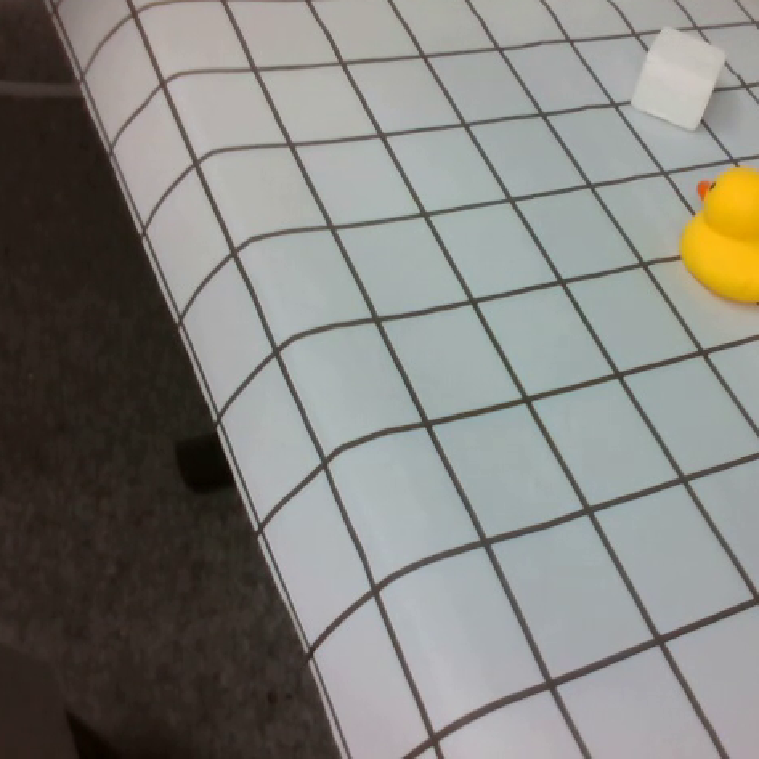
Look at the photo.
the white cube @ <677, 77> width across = 1.4 inches
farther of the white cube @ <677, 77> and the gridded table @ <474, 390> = the white cube
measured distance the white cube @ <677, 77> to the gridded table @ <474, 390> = 7.9 inches
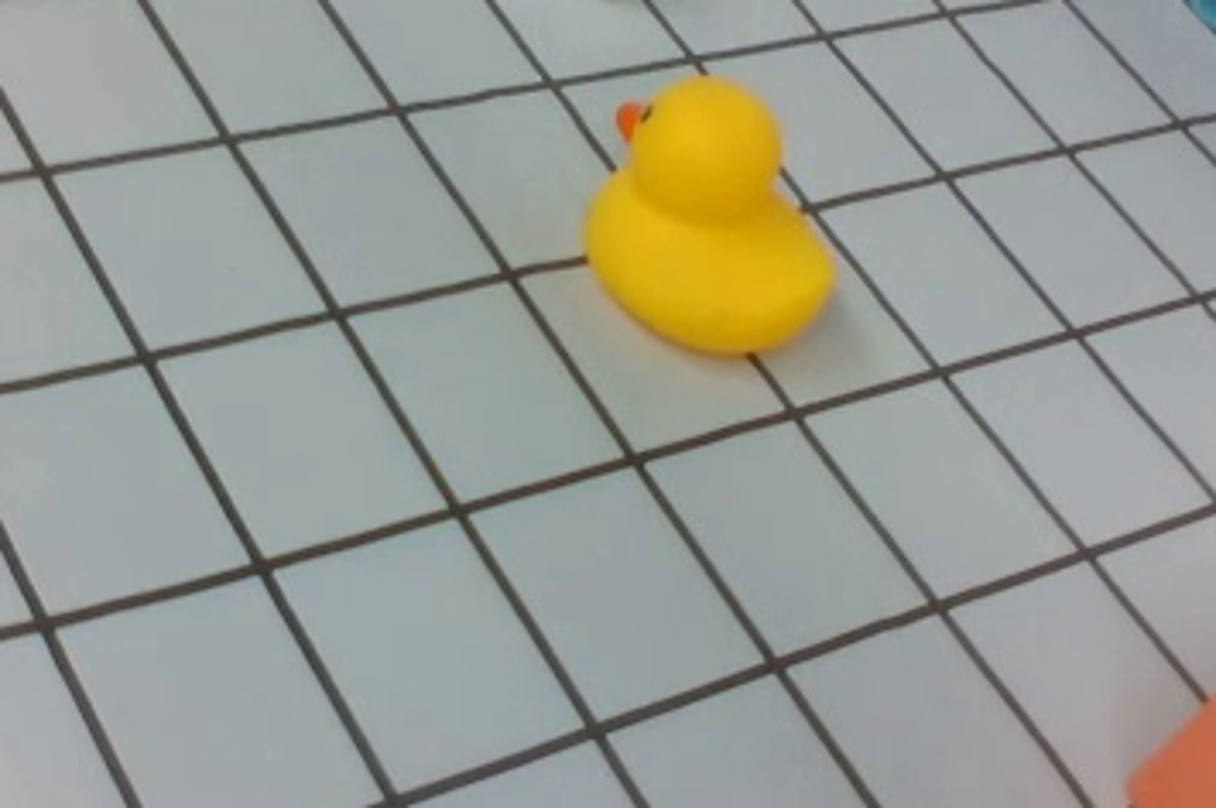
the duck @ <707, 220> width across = 1.6 inches
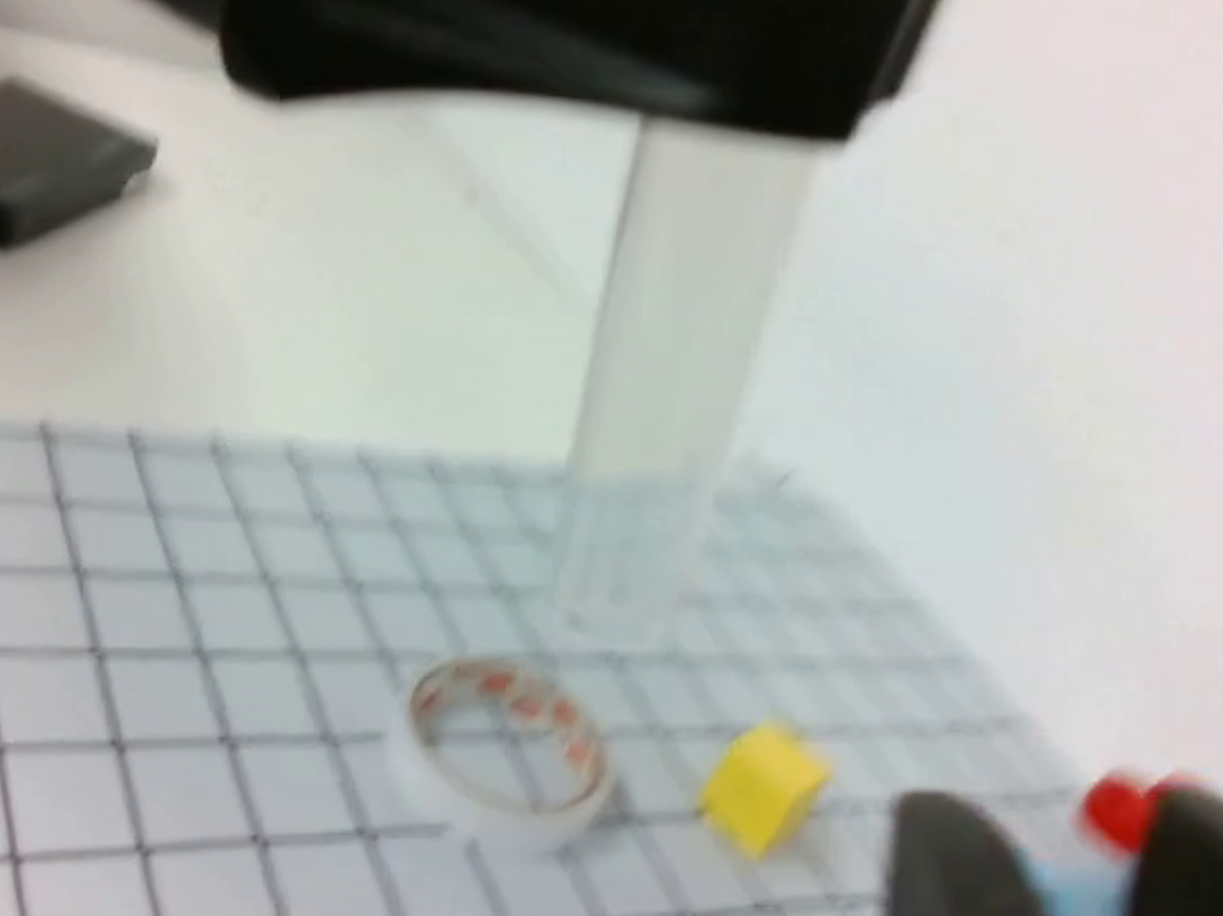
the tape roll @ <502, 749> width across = 3.4 inches
